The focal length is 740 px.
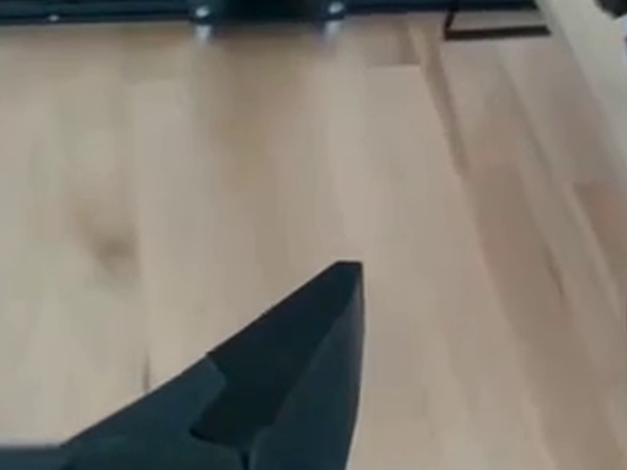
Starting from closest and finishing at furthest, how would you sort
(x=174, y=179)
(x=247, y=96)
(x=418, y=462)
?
(x=418, y=462) < (x=174, y=179) < (x=247, y=96)

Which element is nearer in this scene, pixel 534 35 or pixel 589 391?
pixel 589 391

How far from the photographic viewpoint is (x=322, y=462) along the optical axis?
8.7 cm

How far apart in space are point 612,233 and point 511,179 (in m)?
0.090

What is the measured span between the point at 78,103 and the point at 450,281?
297 mm

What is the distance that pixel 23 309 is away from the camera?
0.476m

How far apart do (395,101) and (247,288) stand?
201 millimetres

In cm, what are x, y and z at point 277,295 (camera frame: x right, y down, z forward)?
(-2.2, 3.9, 49.9)

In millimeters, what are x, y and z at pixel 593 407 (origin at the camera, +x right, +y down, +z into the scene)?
(191, 117, 485)

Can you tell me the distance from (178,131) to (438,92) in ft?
0.695

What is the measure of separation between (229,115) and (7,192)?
158 mm

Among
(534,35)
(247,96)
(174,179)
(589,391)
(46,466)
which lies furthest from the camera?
(534,35)

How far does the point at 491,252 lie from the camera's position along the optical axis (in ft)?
1.745

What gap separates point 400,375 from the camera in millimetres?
482

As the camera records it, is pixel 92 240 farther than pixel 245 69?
No

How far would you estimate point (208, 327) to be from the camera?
48.3cm

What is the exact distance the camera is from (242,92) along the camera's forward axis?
1.880ft

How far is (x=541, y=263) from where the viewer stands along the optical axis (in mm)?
532

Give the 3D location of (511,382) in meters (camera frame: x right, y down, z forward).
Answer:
(0.134, 0.099, 0.487)

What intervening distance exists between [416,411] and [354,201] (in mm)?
156

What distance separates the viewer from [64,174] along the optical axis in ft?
1.711

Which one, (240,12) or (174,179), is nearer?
(174,179)

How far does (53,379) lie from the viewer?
1.503 ft
